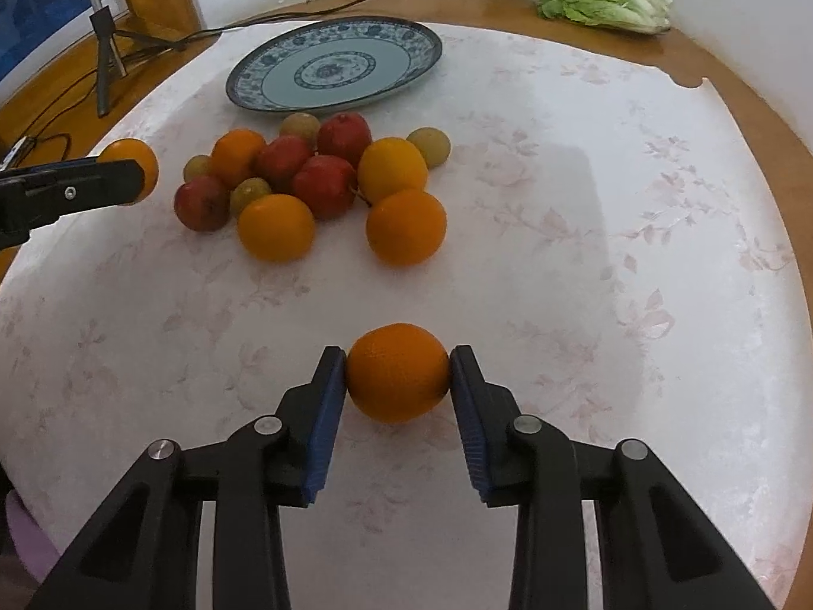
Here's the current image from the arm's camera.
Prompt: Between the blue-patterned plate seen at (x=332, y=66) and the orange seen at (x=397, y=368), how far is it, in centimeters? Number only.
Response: 26.1

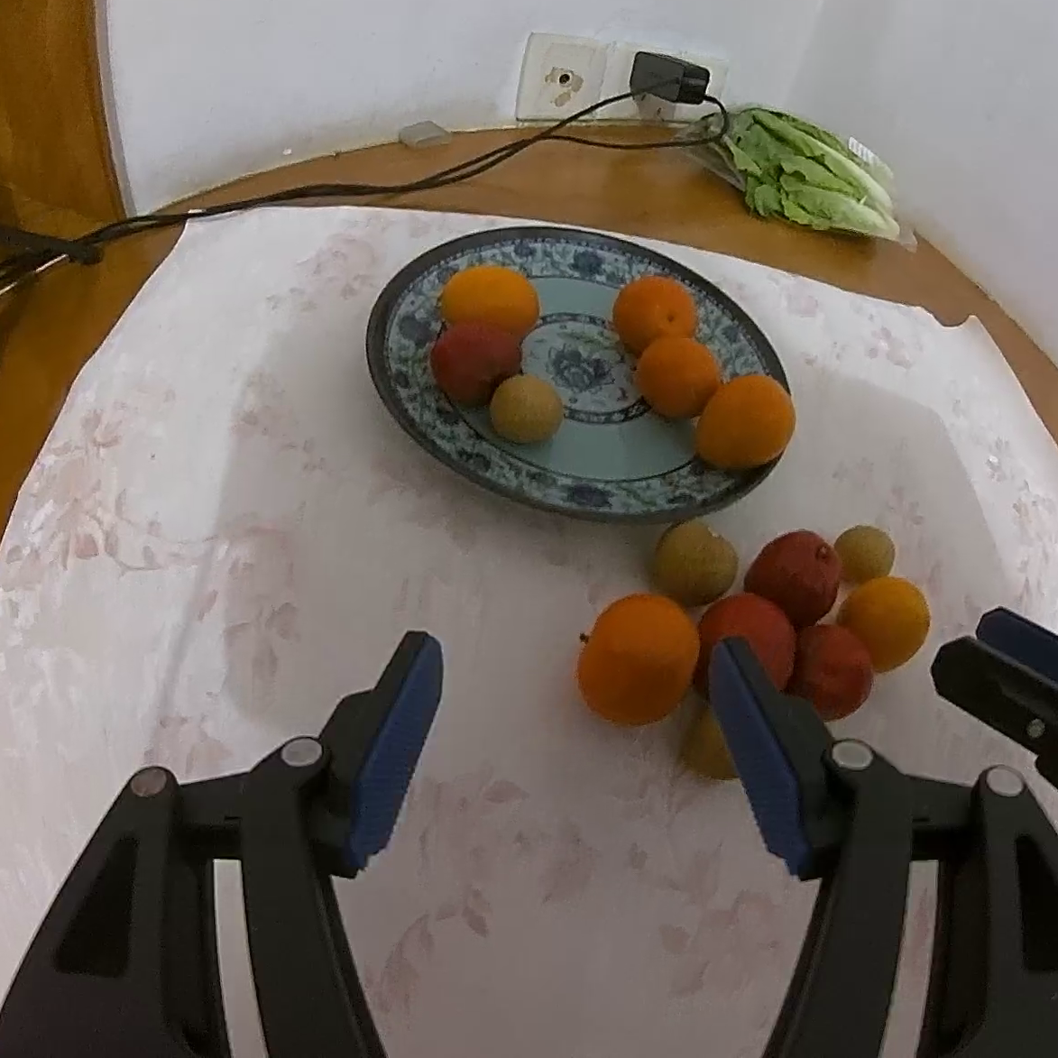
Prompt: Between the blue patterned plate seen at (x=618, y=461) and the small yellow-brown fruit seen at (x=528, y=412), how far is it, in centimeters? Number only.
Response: 3.9

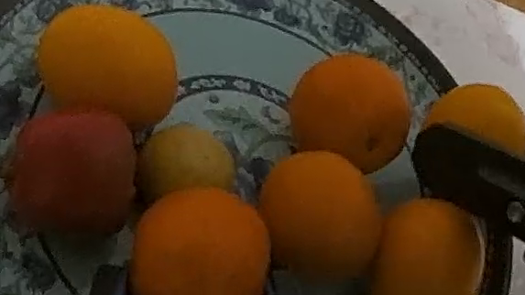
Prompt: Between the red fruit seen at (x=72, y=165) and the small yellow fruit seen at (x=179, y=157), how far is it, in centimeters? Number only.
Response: 2.8

